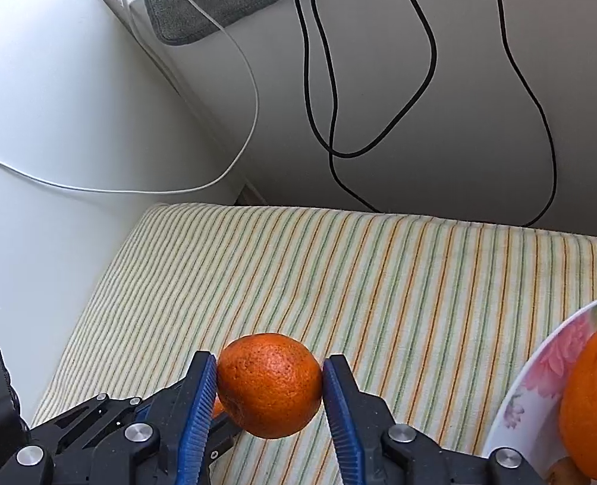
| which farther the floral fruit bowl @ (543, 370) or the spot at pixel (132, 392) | The spot at pixel (132, 392). |
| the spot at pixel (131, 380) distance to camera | 25.0 centimeters. |
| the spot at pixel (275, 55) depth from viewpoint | 32.2 centimeters. |
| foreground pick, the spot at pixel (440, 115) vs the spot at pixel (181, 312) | The spot at pixel (181, 312). |
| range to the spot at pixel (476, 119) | 29.7 centimeters. |
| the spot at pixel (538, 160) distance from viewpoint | 30.3 centimeters. |
